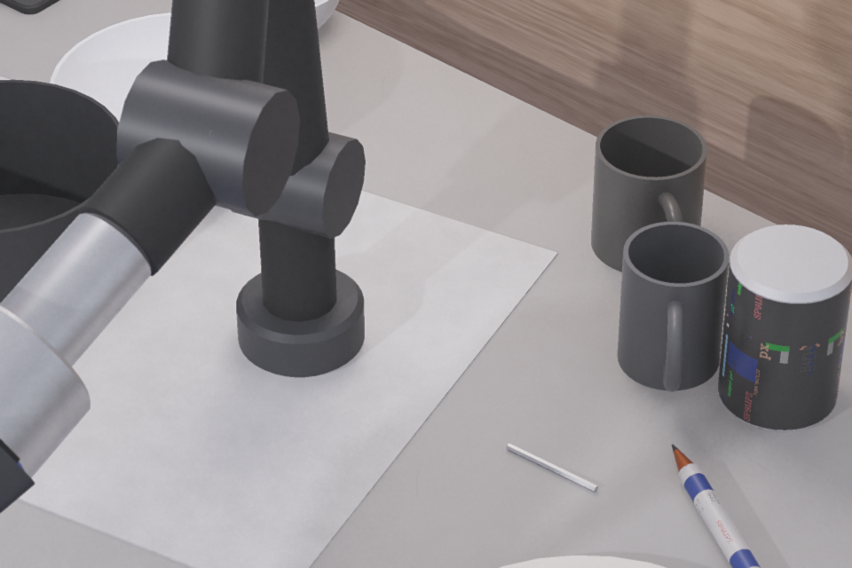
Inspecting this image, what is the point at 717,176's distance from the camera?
6.061 ft

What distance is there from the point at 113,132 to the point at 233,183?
0.479 m

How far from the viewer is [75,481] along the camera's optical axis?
1.486 m

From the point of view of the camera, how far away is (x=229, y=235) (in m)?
1.674

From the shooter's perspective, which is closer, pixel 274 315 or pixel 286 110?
pixel 286 110

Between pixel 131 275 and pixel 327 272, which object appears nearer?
pixel 131 275

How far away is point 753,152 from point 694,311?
1.072 feet

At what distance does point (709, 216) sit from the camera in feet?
5.552

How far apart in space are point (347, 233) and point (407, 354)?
0.437 ft

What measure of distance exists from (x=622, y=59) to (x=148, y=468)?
21.86 inches

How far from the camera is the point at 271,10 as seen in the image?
1.386 m

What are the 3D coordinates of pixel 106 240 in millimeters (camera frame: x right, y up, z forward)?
(-148, 20, 1144)

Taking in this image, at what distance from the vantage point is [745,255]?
1.480 m

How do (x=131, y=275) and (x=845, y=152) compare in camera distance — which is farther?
(x=845, y=152)

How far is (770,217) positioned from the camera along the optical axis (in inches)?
72.06

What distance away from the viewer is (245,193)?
1.165 metres

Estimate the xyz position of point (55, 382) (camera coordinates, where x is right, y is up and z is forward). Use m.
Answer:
(-0.166, -0.044, 1.107)

